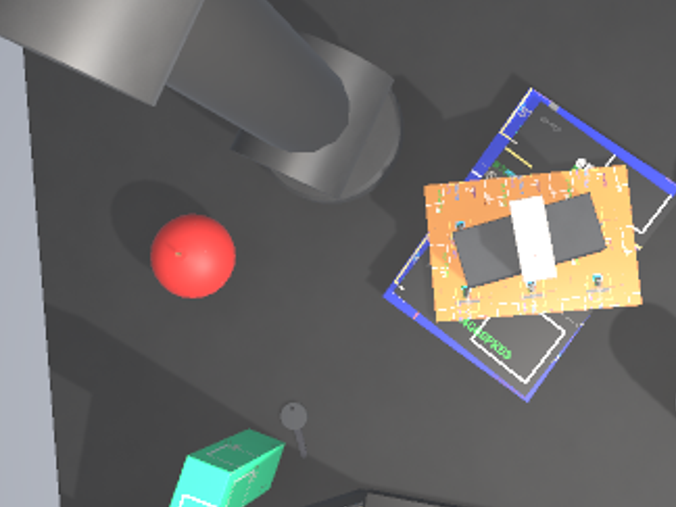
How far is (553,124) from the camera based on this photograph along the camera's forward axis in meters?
0.987

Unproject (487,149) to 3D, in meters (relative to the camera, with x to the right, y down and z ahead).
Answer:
(0.140, -0.098, 1.008)

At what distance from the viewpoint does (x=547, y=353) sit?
97.9 cm

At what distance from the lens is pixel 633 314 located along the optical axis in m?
1.000

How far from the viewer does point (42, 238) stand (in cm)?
111.1

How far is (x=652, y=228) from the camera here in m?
0.967

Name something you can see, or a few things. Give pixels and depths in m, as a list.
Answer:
- box [533,238]: 0.862 m

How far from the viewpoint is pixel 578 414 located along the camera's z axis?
1.005m

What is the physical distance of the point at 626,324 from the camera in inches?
39.39

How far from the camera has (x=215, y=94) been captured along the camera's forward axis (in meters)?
0.673
